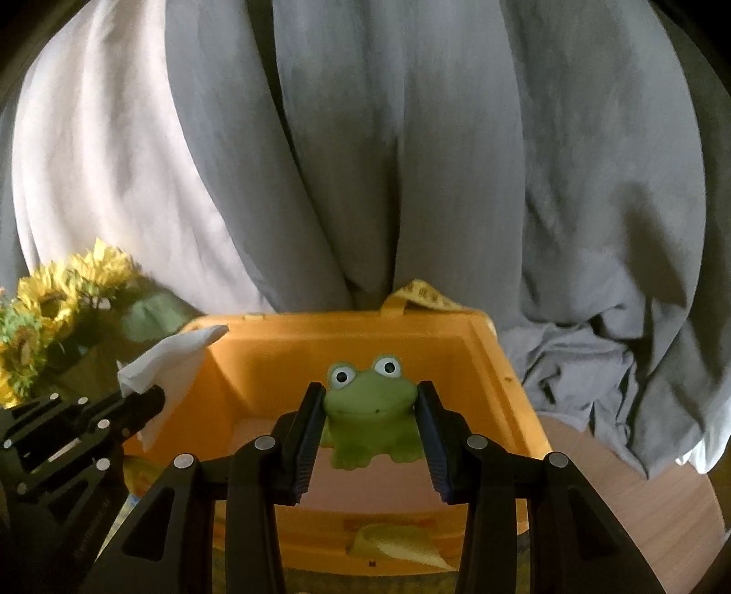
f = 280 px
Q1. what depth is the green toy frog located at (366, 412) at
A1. 3.9 inches.

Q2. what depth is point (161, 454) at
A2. 6.3 inches.

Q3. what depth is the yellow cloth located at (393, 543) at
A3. 3.1 inches.

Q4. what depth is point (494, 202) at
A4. 7.5 inches.

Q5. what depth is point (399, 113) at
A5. 7.1 inches.

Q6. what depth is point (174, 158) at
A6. 9.7 inches.

